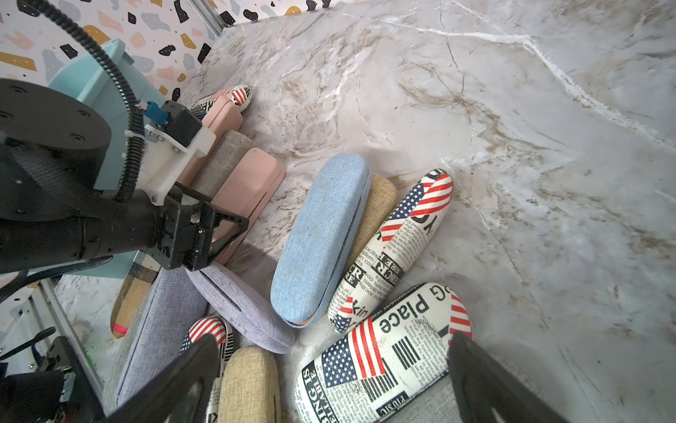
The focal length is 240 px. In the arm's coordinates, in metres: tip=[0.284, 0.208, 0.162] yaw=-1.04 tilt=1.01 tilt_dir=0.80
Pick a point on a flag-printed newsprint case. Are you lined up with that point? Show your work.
Flag-printed newsprint case: pixel (386, 360)
Going straight down, the gripper lands at: (389, 346)
Error right in the image: about -0.004 m
Error up in the image: about -0.009 m
Image right, in the arm's axes = (cos(yaw), sin(yaw)) = (cos(-1.04), sin(-1.04)) = (0.506, -0.862)
Image up, in the arm's axes = (-sin(yaw), cos(yaw)) = (0.862, 0.506)
Move = error right * image right + error up * image up = -0.004 * (0.506, -0.862) + (-0.009) * (0.862, 0.506) = (-0.010, -0.001) m
Goal = tip + move = (0.284, 0.208) + (-0.010, -0.001) = (0.274, 0.207) m
Length of the move = sqrt((-0.010)^2 + (-0.001)^2) = 0.010 m
Lined up (within 0.02 m)? 0.010 < 0.02, so yes
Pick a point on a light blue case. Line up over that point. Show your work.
Light blue case: pixel (306, 279)
Going straight down, the gripper lands at: (389, 346)
Error right in the image: about -0.057 m
Error up in the image: about 0.045 m
Image right, in the arm's axes = (cos(yaw), sin(yaw)) = (cos(-1.04), sin(-1.04)) = (0.506, -0.862)
Image up, in the arm's axes = (-sin(yaw), cos(yaw)) = (0.862, 0.506)
Move = error right * image right + error up * image up = -0.057 * (0.506, -0.862) + 0.045 * (0.862, 0.506) = (0.010, 0.072) m
Goal = tip + move = (0.284, 0.208) + (0.010, 0.072) = (0.294, 0.280) m
Length of the move = sqrt(0.010^2 + 0.072^2) = 0.073 m
Lined up to begin with (within 0.02 m)? 0.073 >= 0.02, so no
